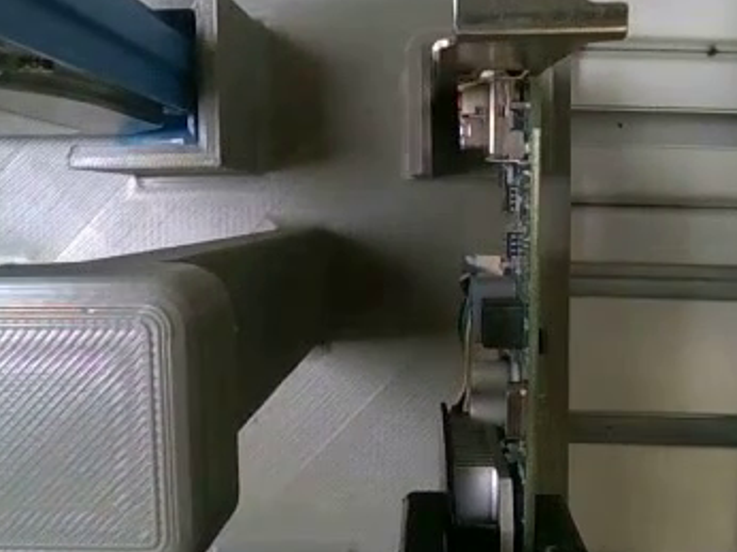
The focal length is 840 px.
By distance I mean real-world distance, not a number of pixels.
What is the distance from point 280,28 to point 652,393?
0.135 m

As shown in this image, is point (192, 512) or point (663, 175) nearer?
point (192, 512)

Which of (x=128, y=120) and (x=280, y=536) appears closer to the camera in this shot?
(x=128, y=120)

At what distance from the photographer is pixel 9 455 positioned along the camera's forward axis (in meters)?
0.079

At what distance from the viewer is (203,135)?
0.178 m

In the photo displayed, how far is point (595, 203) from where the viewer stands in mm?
216

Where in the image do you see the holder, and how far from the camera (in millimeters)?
(333, 401), 220 millimeters

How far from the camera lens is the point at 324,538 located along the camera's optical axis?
22.3 cm

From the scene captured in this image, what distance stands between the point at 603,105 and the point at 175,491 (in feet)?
0.553

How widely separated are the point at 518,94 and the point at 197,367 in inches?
3.13

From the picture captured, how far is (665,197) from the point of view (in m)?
0.214

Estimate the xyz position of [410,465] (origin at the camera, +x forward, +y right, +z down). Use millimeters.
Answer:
(220, 11, 50)

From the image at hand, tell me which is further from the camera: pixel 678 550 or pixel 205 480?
pixel 678 550

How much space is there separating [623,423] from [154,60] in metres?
0.147

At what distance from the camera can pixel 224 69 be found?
0.594ft

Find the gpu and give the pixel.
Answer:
[516,252]

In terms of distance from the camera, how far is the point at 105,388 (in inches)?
3.06

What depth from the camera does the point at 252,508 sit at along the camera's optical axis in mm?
224

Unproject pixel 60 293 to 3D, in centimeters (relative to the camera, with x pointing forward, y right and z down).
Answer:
(7.8, -2.8, 0.2)
